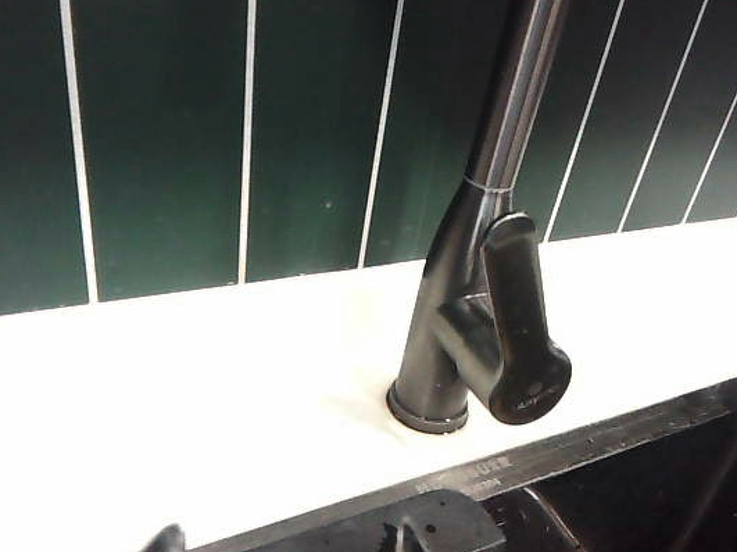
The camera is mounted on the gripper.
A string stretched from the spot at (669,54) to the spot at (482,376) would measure 0.281 m.
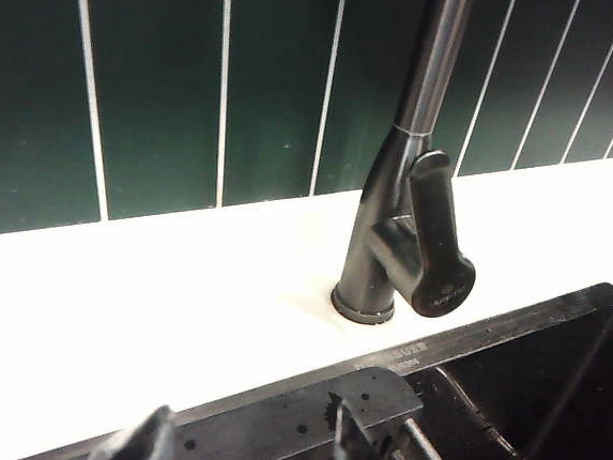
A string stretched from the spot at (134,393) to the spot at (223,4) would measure 0.234 m.
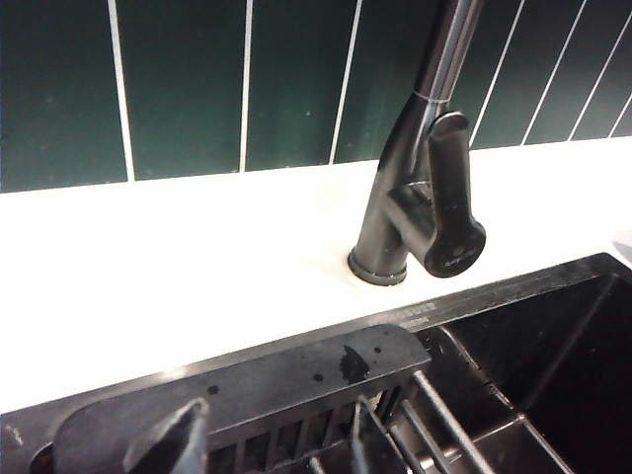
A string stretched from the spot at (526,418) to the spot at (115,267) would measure 0.451 m.
